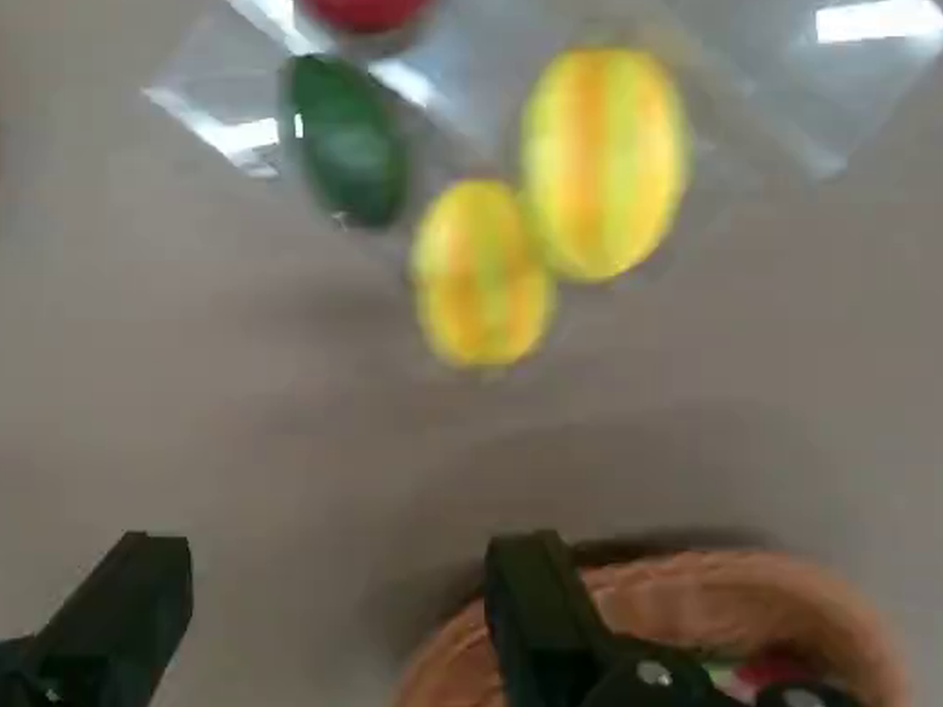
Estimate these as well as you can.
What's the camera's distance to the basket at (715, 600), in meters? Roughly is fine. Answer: Approximately 0.49 meters.
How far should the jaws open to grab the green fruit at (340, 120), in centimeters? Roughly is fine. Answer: Approximately 5 centimeters.
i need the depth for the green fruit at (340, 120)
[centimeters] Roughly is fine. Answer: Approximately 36 centimeters.
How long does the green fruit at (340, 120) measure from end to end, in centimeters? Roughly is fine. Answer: Approximately 10 centimeters.
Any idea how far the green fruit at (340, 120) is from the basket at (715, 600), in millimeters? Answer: Approximately 415 millimeters.
